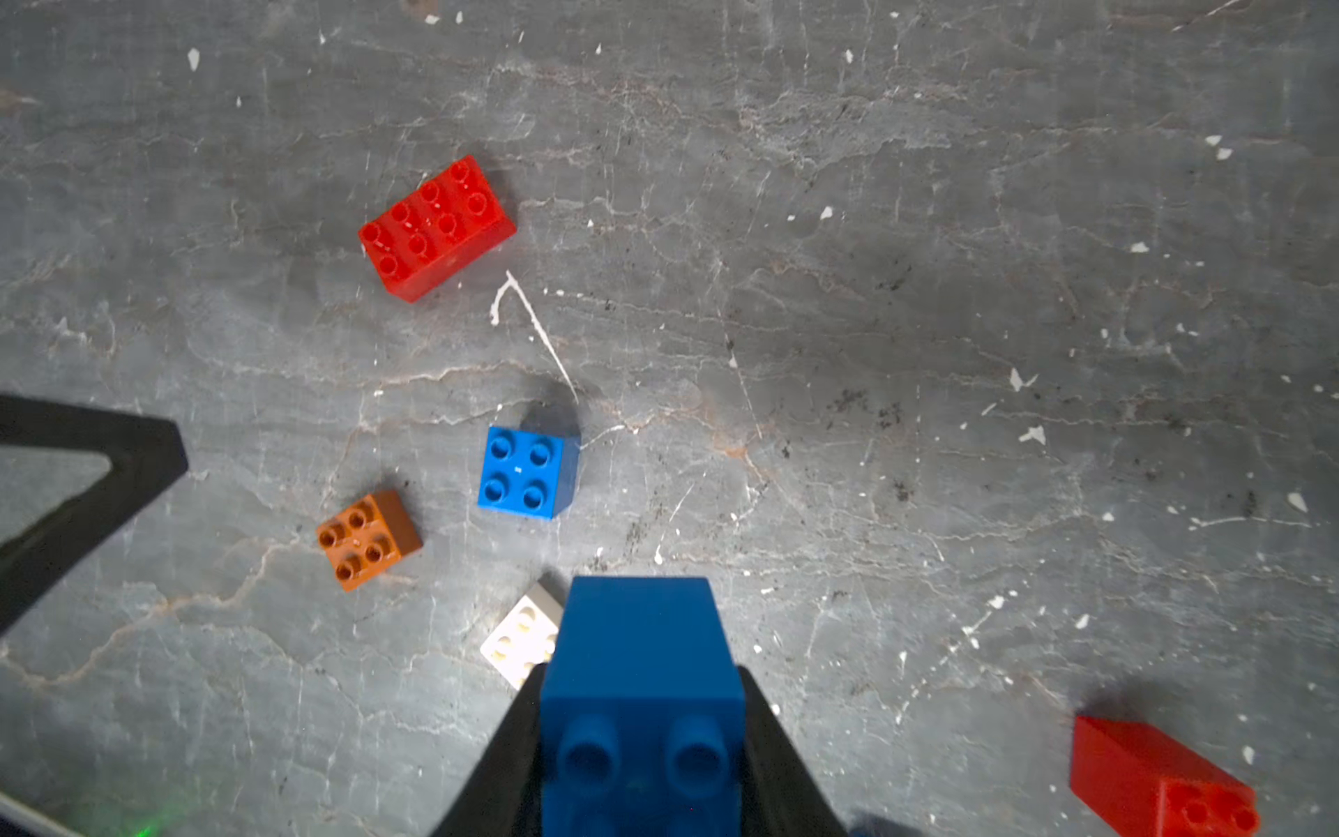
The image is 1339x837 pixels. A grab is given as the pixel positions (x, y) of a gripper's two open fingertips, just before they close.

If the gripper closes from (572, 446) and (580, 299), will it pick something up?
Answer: No

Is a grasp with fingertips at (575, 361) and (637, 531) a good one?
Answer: No

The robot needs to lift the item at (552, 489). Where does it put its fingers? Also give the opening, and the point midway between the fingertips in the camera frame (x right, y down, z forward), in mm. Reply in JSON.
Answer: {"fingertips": [[543, 529], [549, 407]], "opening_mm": 52, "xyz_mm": [-45, 21, 214]}

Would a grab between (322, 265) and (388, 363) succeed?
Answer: No

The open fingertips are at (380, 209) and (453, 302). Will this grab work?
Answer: Yes

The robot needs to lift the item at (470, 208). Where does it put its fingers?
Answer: [[413, 182], [471, 285]]

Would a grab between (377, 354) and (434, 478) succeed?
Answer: No

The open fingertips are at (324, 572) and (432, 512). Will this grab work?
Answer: Yes

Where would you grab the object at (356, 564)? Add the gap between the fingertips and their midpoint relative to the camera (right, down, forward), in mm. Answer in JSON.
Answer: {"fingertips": [[331, 481], [416, 597]], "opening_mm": 66, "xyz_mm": [-129, 53, 223]}

